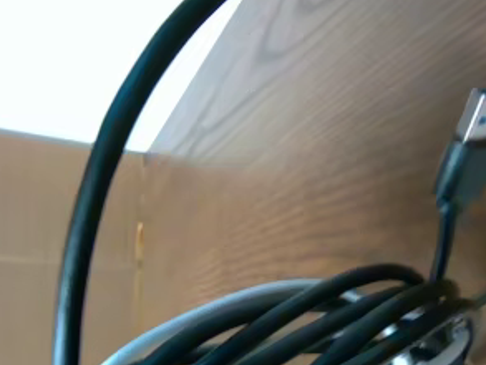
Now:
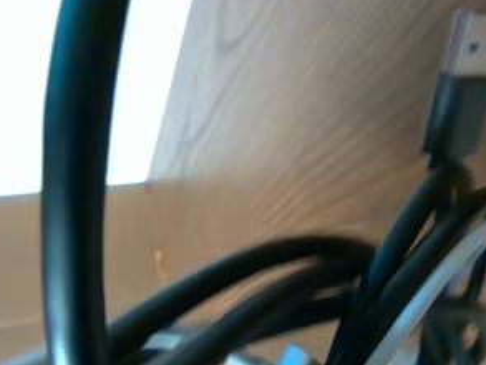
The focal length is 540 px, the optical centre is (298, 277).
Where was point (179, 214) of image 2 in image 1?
[174, 195]
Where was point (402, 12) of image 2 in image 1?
[446, 84]
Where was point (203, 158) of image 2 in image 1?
[214, 150]
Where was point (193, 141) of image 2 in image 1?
[208, 131]
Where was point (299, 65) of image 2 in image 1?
[335, 97]
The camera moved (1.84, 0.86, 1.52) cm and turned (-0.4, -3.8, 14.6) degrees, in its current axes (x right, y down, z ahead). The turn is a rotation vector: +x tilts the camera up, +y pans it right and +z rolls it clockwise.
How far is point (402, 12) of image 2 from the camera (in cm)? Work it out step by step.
Same point in image 1: (446, 84)
Lens distortion: small
Corrected for the turn = (446, 84) rotated by (0.4, 3.8, -14.6) degrees = (430, 40)
Disparity in x = 430 - 402 = 28 px
Pixels from centre = 430 - 298 = 132 px
Depth = (focal length · move right - pixels from centre · move ahead) / disparity = (540 · 1.84 - 132 · 1.52) / 28 = (993.6 - 200.64) / 28 = 792.96 / 28 = 28.3 cm
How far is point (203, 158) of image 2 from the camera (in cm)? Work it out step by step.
Same point in image 1: (214, 150)
Lens distortion: small
Corrected for the turn = (214, 150) rotated by (0.4, 3.8, -14.6) degrees = (220, 168)
Disparity in x = 220 - 203 = 17 px
Pixels from centre = 220 - 298 = -78 px
Depth = (focal length · move right - pixels from centre · move ahead) / disparity = (540 · 1.84 - (-78) · 1.52) / 17 = (993.6 - (-118.56)) / 17 = 1112.16 / 17 = 65.4 cm
